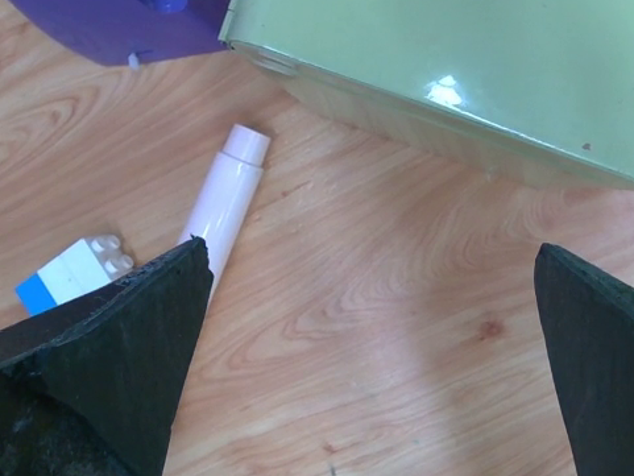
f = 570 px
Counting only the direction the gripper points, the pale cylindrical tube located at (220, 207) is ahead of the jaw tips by 13.1 centimeters.
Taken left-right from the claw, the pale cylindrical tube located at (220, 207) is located 9.6 centimeters to the left.
